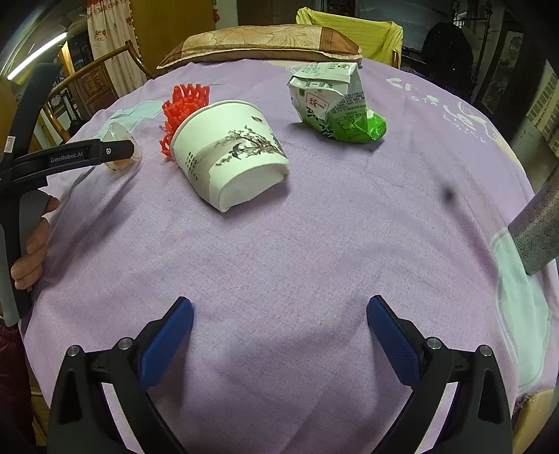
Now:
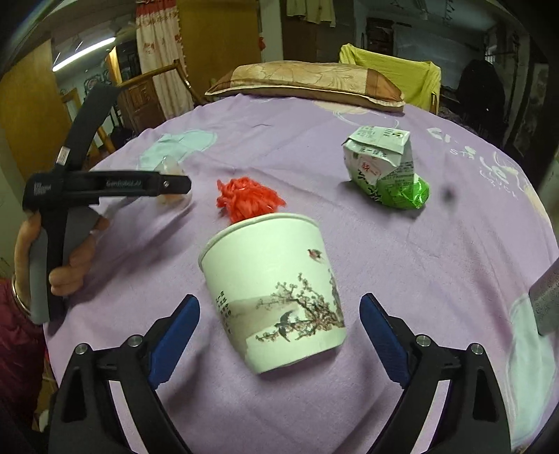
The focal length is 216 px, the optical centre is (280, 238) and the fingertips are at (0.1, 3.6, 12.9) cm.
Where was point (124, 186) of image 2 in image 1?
[67, 160]
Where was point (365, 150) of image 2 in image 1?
[311, 84]
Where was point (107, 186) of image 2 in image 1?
[51, 164]
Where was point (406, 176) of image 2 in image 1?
[357, 108]
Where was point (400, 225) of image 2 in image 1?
[357, 156]
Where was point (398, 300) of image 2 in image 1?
[362, 228]
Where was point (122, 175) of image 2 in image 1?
[64, 149]
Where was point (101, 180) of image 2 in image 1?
[46, 159]
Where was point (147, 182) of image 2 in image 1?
[88, 151]
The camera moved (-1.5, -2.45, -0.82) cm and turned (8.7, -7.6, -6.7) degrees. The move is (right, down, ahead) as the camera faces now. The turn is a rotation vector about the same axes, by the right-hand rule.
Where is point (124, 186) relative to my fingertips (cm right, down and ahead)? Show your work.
Same point in image 1: (67, 160)
Lens distortion: too large to triangulate
Depth ≈ 12.4 cm
Right of the camera ≈ -11.5 cm
Down from the camera ≈ -3.8 cm
Offset = (right, down, depth) - fingertips = (-11.5, -3.8, 12.4) - (0.1, 3.6, 12.9) = (-11.6, -7.4, -0.5) cm
If I closed now, would that point be between the fingertips? no
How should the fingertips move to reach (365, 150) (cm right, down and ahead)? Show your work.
Same point in image 1: (311, 84)
Lens distortion: too large to triangulate
Depth ≈ 16.7 cm
Right of the camera ≈ 7.5 cm
Down from the camera ≈ -7.7 cm
Offset = (right, down, depth) - fingertips = (7.5, -7.7, 16.7) - (0.1, 3.6, 12.9) = (7.4, -11.3, 3.8) cm
If I closed now, would that point be between the fingertips? no
